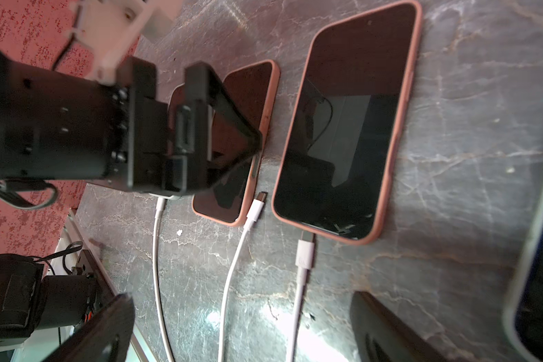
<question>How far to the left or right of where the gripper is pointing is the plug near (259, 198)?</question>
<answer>I'd say 1.7 centimeters to the right.</answer>
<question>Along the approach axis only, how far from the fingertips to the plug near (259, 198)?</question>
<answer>Roughly 10.8 centimeters ahead of the tips.</answer>
